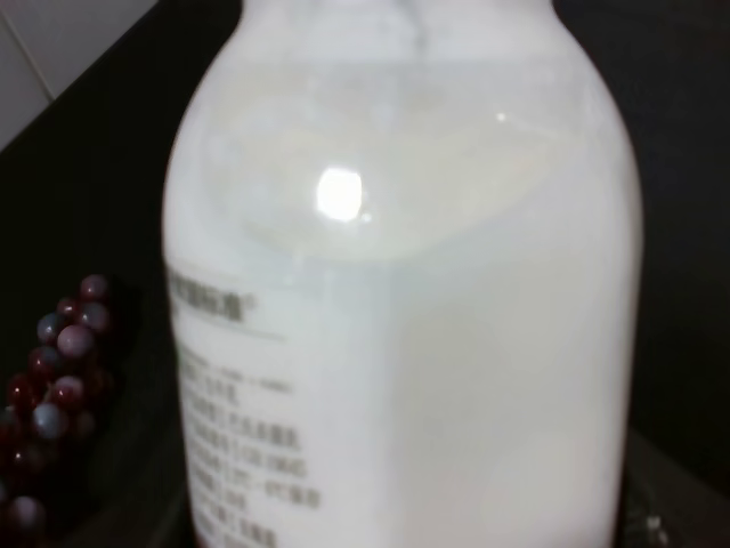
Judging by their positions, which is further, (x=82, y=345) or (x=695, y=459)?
(x=82, y=345)

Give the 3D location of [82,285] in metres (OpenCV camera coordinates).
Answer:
(-0.170, 0.009, 0.420)

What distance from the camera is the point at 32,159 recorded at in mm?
514

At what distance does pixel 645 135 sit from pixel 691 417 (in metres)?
0.187

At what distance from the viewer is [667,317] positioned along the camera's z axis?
1.240 ft

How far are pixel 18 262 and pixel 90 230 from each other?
49mm

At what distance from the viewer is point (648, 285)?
0.390 meters

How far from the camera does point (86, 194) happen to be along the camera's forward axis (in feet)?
1.613

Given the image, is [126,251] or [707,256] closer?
[707,256]

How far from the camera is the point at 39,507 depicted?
33.9 cm

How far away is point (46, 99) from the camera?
55.5 cm

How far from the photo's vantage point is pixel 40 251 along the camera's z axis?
0.467 m

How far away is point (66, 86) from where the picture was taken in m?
0.559

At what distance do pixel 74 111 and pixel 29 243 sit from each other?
4.89 inches

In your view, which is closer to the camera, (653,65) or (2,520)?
(2,520)

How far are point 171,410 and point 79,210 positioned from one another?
0.172 meters

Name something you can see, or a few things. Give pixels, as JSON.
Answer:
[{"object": "bottle", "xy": [399, 298]}]

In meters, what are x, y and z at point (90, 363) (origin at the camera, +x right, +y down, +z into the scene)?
(-0.158, 0.053, 0.402)
